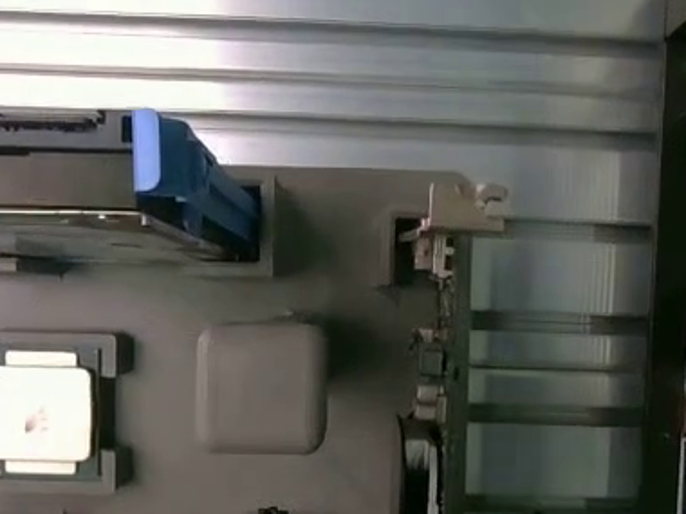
**Question:** What is the Euclidean distance between pixel (121, 345) and pixel (365, 119)? (in cm)
**Answer:** Approx. 13.8 centimetres.

**Question:** Depth to pixel (365, 119), please. (in cm)
**Answer:** Approx. 30.9 centimetres.

**Question:** What's the camera depth reading for pixel (513, 269)? (in cm)
**Answer:** Approx. 30.3 centimetres.

